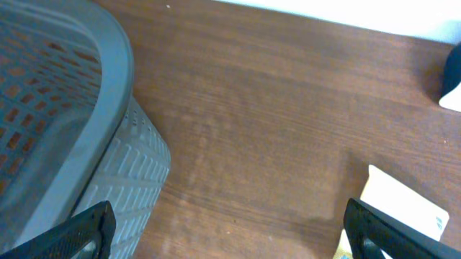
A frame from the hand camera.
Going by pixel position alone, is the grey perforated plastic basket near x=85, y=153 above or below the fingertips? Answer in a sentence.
The grey perforated plastic basket near x=85, y=153 appears above the fingertips in the image.
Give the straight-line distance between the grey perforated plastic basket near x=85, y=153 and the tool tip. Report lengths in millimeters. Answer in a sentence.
The grey perforated plastic basket sits 92 mm from the gripper's fingertips.
